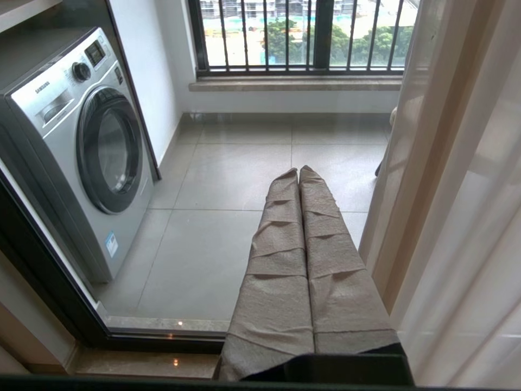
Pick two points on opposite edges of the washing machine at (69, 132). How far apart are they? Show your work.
Real size: about 83.4 cm
Opposite edges: (20, 32), (127, 251)
Apparent size = sqrt((127 - 20)^2 + (251 - 32)^2) = 244 px
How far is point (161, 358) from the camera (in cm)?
114.0
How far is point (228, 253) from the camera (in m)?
1.457
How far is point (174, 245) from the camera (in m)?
1.492
